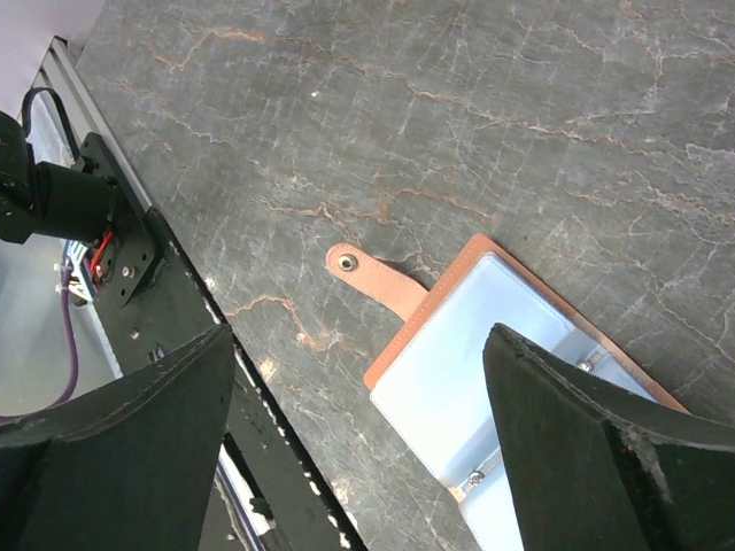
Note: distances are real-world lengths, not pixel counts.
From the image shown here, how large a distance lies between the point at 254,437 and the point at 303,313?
0.09m

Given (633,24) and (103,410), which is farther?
(633,24)

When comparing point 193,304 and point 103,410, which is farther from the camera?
point 193,304

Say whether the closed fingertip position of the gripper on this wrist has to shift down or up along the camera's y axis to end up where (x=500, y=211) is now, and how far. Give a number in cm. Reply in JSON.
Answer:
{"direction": "up", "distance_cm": 4.9}

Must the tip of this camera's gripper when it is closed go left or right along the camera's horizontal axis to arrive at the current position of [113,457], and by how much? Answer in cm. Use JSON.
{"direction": "left", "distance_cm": 3.7}

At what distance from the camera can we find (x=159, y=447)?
9.2 centimetres

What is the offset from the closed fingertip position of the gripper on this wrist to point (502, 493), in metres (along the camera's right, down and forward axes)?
(0.059, 0.074, 0.057)

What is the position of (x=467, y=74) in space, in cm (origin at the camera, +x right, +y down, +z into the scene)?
(5.4, -10.8, 26.7)

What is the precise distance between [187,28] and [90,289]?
25.8cm

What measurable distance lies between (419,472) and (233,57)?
33.4 cm

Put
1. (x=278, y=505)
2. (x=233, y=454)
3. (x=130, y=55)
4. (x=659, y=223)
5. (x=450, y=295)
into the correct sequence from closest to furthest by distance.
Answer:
(x=659, y=223) → (x=450, y=295) → (x=278, y=505) → (x=233, y=454) → (x=130, y=55)

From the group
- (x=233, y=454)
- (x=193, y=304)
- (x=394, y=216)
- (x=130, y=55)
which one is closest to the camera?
(x=394, y=216)

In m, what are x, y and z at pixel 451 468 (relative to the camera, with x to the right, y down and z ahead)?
(0.039, 0.090, 0.229)

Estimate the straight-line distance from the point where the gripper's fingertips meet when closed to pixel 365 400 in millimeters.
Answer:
138

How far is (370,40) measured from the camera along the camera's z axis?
31.0 cm

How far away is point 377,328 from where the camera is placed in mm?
279

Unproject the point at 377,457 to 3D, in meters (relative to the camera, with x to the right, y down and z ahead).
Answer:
(0.005, 0.099, 0.269)

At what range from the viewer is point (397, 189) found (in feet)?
0.93

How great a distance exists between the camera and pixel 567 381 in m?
0.10

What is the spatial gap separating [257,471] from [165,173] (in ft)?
0.85

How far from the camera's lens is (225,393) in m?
0.14

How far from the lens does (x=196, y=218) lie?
0.39 m

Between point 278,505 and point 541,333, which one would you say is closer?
point 541,333

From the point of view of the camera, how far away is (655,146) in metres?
0.21

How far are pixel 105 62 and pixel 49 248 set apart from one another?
0.21 m

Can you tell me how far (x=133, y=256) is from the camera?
421 mm

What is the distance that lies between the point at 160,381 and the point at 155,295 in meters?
0.34
